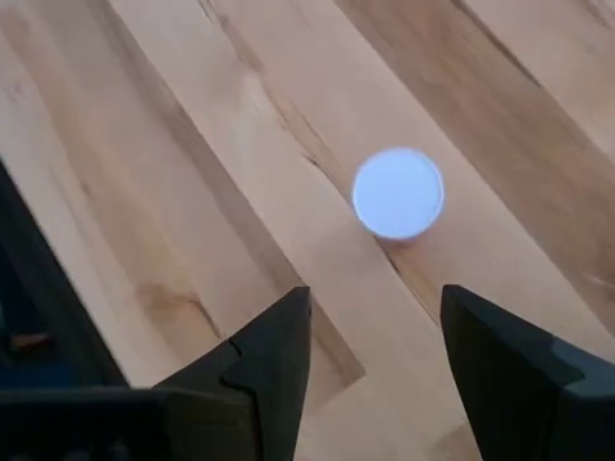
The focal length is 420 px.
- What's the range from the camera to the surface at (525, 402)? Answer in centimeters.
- about 6.4 cm
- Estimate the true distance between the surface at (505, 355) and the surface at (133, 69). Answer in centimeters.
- about 21.6 cm
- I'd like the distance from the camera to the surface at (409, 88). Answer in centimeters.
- about 18.1 cm
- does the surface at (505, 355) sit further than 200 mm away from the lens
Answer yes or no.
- no
